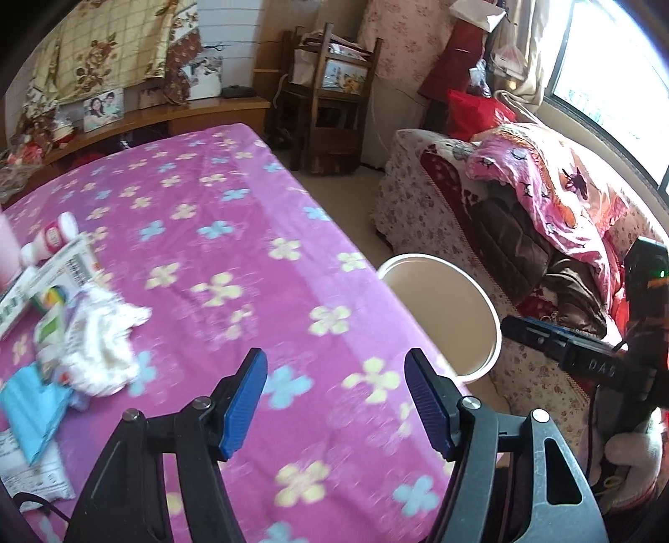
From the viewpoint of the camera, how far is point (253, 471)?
0.470 ft

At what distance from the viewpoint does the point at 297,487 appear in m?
0.142

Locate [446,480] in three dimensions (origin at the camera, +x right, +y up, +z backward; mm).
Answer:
(97, -167, -158)

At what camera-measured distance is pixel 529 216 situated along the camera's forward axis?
0.517 m

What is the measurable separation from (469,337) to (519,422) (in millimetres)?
475

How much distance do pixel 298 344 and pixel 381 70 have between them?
164.4 cm

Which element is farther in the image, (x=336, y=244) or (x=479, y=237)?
(x=479, y=237)

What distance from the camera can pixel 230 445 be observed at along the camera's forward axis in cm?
6.3

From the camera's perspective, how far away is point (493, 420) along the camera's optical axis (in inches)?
2.41

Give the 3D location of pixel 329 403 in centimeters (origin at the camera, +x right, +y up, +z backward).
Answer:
(-0.4, -9.4, -19.3)

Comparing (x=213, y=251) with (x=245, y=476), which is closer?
(x=245, y=476)

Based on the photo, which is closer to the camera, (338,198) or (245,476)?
(245,476)

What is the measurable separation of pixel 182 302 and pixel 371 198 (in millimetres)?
1259

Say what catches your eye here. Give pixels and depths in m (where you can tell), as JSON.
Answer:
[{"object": "bucket", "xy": [464, 300], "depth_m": 0.491}, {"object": "box", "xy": [45, 284]}, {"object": "blue packet", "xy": [29, 411]}, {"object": "crumpled white tissue", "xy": [102, 338]}, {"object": "pink flowered bedspread", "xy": [234, 267], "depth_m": 0.263}]

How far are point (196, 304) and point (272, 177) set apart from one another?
0.279m

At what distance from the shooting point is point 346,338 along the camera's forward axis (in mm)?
237

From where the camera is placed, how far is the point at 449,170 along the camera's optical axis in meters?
0.643

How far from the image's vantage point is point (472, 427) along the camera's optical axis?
6.1cm
